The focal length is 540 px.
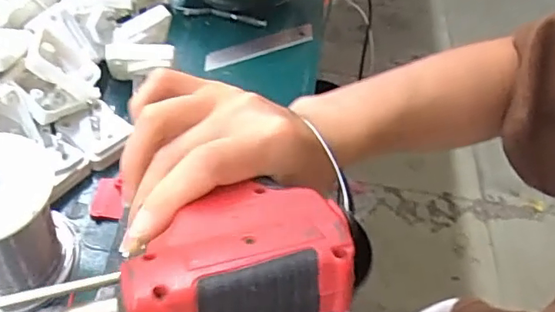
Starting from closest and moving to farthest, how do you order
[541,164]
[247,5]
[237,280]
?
[237,280] < [541,164] < [247,5]

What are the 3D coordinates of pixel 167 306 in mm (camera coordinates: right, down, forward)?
(-36, 48, 170)

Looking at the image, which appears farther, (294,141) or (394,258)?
(394,258)

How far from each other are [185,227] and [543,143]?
290mm

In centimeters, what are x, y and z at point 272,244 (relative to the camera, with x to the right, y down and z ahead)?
(-0.2, 3.1, 19.4)

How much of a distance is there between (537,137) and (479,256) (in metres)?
0.896

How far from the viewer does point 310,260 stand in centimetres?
18.8

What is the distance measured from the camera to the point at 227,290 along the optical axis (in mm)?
177

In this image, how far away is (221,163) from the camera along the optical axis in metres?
0.217

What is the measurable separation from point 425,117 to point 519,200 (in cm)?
107.0

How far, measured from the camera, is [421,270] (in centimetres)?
118.3

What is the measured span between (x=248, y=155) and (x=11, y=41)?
0.684ft

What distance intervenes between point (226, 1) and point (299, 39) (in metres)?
0.068

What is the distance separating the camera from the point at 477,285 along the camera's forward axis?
118.5 cm

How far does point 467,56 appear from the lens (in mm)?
404

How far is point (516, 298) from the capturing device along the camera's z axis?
1.163 meters

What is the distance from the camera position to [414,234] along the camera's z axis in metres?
1.239

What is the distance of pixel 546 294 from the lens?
1168 millimetres

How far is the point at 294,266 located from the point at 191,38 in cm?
28.5

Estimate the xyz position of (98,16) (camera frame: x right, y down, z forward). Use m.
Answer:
(-0.131, -0.102, 0.377)

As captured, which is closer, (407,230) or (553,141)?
(553,141)

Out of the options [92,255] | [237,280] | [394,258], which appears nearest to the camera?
[237,280]

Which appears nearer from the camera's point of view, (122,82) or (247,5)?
(122,82)
